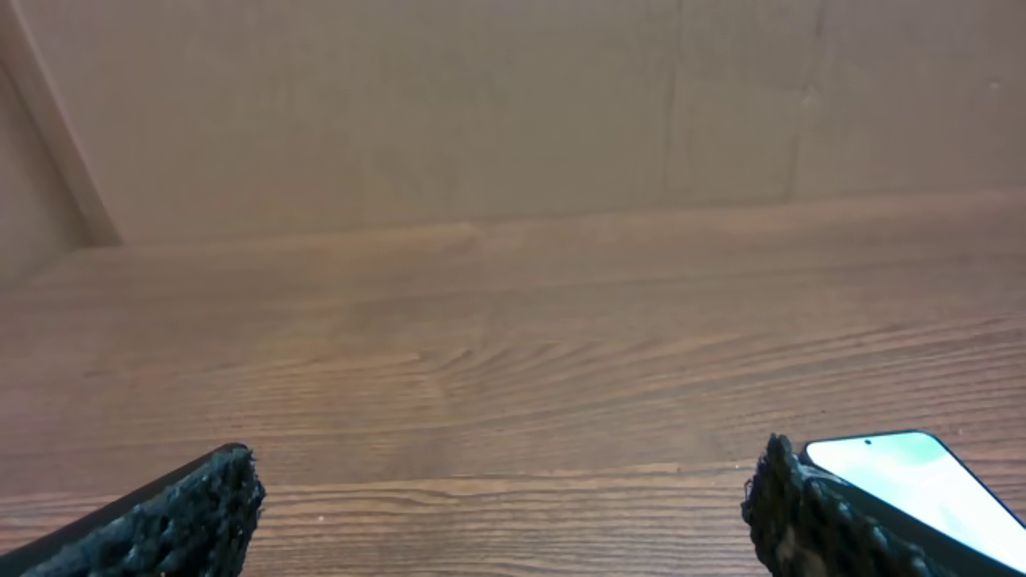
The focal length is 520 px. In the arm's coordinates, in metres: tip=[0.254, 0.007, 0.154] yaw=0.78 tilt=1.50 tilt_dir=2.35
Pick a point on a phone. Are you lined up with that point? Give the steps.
Phone: pixel (920, 480)
Where the gripper would land if lowered vertically: below the image
Gap right in the image ≈ 0.199 m
Gap up in the image ≈ 0.113 m
Image right, in the arm's axes = (cos(yaw), sin(yaw)) = (cos(0.78), sin(0.78)) = (0.711, 0.703)
Image up, in the arm's axes = (-sin(yaw), cos(yaw)) = (-0.703, 0.711)
Move = gap right · image right + gap up · image up = 0.199 · (0.711, 0.703) + 0.113 · (-0.703, 0.711) = (0.062, 0.220) m
Target = tip + move = (0.254, 0.007) + (0.062, 0.220) = (0.316, 0.227) m
Length of the move = √(0.062² + 0.220²) = 0.229 m
Lined up (within 0.02 m)? 0.229 ≥ 0.02, so no
